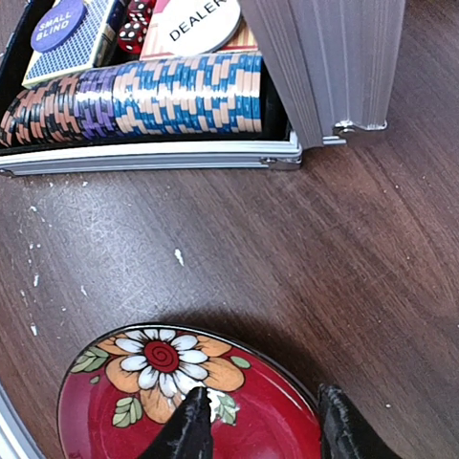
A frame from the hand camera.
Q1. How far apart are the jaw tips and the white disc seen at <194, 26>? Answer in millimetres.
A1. 168 mm

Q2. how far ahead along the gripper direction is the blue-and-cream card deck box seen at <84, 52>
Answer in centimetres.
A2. 12.6 cm

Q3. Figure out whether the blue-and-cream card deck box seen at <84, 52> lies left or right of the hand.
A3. left

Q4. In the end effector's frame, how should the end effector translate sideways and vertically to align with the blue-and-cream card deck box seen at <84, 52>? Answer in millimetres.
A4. left by 110 mm / up by 122 mm

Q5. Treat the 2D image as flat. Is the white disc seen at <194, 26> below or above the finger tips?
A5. above

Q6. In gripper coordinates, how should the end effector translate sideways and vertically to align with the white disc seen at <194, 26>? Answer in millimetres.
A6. left by 35 mm / up by 124 mm

